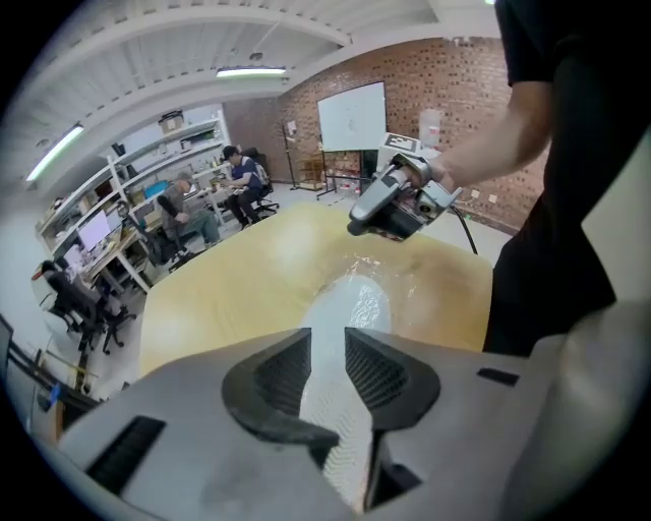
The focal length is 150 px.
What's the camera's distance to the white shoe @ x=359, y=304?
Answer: Around 20.6 cm
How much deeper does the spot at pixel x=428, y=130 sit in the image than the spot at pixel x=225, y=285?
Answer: Around 110.3 cm
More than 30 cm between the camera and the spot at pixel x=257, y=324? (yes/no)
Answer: No
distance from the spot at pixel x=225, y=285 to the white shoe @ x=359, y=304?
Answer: Around 25.8 cm
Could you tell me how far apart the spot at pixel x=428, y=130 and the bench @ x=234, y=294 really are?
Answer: Around 243.8 cm
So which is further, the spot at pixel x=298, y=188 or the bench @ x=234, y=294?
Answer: The spot at pixel x=298, y=188
